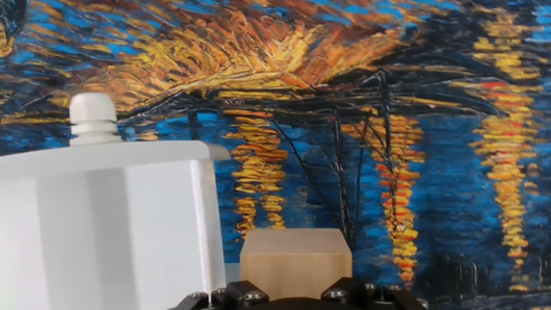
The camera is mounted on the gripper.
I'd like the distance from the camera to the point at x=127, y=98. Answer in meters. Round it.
0.48m.

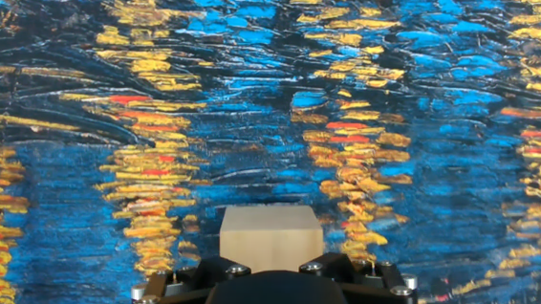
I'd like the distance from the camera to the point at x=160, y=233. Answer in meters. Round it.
0.30m.

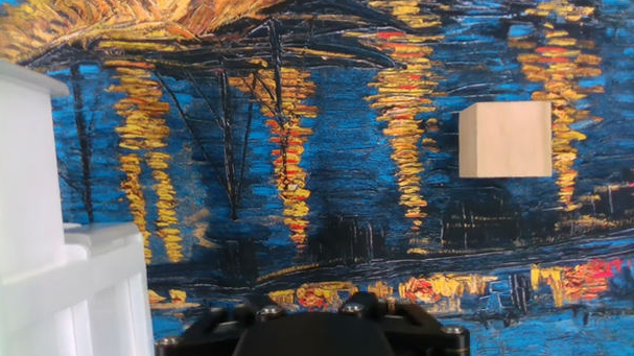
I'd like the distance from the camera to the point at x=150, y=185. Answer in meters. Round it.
0.46m.

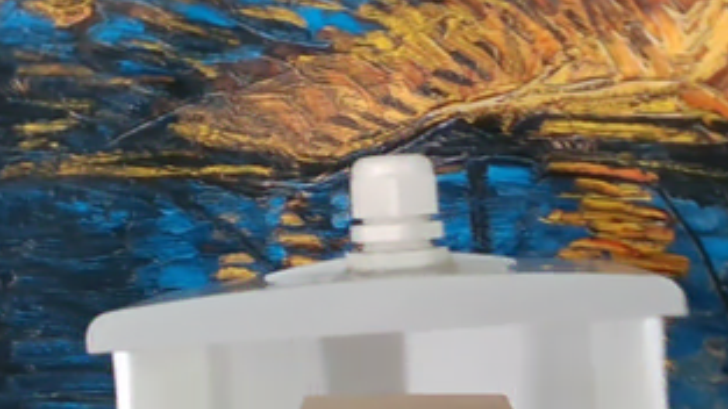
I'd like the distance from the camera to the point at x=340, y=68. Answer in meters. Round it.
0.48m.

